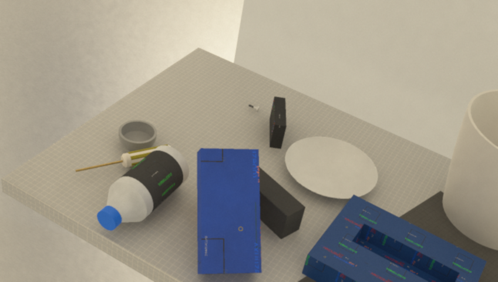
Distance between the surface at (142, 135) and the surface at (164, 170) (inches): 6.1
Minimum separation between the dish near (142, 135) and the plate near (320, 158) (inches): 8.0
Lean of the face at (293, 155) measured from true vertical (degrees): 63
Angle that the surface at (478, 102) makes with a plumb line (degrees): 2
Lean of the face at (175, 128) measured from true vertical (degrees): 90
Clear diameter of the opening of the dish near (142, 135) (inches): 2.0
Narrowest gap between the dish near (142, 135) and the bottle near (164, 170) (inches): 1.7
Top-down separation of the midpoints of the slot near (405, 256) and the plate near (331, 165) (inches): 8.4
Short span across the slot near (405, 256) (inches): 1.7
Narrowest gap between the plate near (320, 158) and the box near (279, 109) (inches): 0.6
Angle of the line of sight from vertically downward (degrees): 53
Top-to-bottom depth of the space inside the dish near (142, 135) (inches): 0.7
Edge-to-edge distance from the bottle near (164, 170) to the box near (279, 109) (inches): 7.0
